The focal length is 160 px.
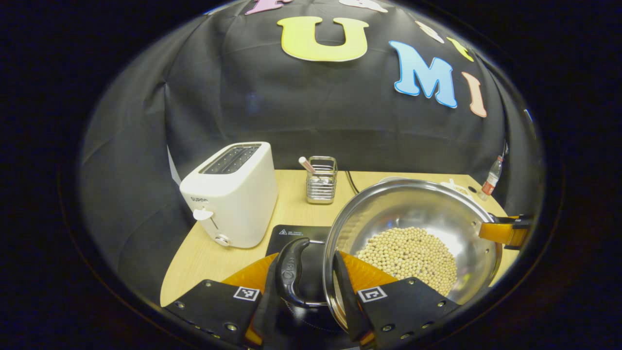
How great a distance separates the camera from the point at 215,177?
0.705 feet

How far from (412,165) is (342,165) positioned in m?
0.331

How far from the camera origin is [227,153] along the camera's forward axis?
0.321 metres

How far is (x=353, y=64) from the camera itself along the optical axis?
1.250 ft

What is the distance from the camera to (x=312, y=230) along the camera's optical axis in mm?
257

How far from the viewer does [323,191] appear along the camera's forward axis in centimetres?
41.1

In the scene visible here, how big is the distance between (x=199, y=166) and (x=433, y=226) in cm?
45.3

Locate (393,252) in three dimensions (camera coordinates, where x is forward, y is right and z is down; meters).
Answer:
(0.172, 0.116, 0.118)

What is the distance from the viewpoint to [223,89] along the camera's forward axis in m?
0.406

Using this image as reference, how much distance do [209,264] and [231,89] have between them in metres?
0.593

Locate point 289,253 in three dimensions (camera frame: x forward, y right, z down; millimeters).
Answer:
(114, -18, 71)

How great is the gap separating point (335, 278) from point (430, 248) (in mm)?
189

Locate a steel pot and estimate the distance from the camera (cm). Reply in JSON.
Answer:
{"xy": [418, 209], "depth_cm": 21.2}

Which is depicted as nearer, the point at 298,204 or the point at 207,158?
the point at 298,204

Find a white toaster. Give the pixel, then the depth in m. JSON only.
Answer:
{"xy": [228, 194], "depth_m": 0.194}

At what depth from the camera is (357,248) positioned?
0.595 ft

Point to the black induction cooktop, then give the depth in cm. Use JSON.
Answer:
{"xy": [296, 234], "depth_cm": 25.2}

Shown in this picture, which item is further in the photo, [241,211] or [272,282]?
[241,211]

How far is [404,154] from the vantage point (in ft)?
1.835

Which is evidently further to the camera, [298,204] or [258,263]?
[298,204]

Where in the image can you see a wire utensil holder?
(321, 180)
